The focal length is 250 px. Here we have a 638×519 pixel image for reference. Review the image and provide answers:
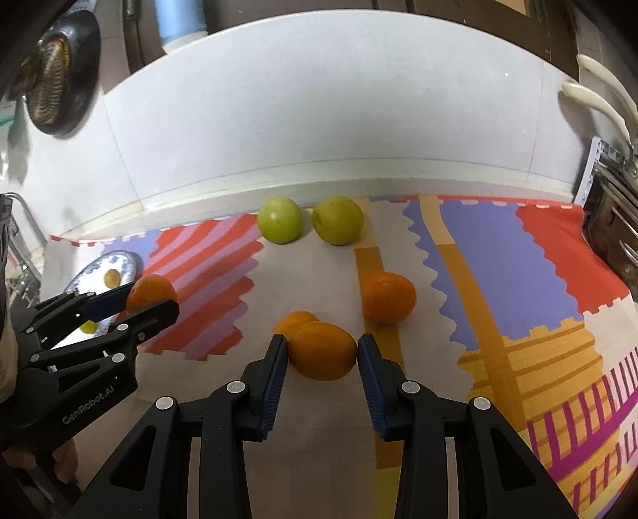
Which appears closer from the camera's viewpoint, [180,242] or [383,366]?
[383,366]

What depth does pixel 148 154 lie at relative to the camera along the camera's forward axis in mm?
240

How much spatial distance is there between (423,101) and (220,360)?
320mm

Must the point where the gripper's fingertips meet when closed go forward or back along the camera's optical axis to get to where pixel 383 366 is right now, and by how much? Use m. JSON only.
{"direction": "back", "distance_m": 0.038}

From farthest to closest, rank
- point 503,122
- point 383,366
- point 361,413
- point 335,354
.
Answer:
1. point 503,122
2. point 361,413
3. point 335,354
4. point 383,366

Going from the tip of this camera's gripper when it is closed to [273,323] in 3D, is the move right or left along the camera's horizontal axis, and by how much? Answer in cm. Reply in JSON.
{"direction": "left", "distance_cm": 4.0}

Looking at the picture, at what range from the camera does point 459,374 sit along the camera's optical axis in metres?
0.143

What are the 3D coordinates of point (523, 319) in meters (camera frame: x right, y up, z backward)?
(0.178, -0.039, -0.162)

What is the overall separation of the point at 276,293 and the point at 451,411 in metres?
0.172

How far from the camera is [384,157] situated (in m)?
0.260

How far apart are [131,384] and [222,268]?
18.0 centimetres

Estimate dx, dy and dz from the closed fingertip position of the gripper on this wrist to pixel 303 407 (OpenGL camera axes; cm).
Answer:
(-1.4, -4.9, -1.3)

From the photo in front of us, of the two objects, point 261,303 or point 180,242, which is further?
point 180,242

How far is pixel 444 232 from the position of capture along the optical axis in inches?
9.77

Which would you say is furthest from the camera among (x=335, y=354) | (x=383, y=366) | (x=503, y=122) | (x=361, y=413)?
(x=503, y=122)

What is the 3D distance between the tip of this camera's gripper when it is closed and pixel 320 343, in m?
0.017

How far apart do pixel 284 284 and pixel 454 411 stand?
17.7cm

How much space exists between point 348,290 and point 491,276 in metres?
0.143

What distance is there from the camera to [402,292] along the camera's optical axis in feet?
0.523

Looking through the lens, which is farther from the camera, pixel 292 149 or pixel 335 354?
pixel 292 149

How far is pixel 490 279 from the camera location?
197 millimetres

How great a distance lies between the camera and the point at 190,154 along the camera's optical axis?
0.249 m

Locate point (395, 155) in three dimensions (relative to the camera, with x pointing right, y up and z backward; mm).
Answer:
(85, 140, -256)

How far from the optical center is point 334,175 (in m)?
0.270

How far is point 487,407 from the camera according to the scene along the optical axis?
61 mm

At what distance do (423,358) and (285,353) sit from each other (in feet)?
0.331

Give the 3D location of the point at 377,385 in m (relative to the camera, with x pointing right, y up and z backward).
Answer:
(0.020, -0.040, -0.081)
